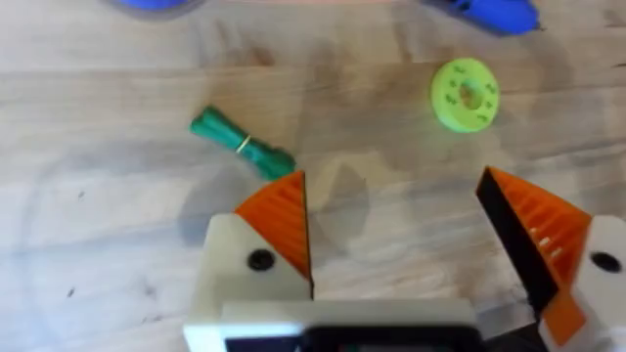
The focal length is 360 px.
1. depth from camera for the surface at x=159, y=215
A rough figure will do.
Roughly 32 centimetres.
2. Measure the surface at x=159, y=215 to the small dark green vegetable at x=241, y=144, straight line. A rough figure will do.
Just about 10 centimetres.
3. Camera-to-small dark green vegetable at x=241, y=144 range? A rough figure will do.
Approximately 33 centimetres.
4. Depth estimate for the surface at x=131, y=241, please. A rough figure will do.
31 centimetres or so.
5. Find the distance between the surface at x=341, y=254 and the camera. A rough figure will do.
Roughly 38 centimetres from the viewpoint.
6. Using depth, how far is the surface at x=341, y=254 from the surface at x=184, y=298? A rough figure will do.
~16 centimetres
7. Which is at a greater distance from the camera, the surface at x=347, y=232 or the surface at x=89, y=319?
The surface at x=347, y=232 lies farther out.
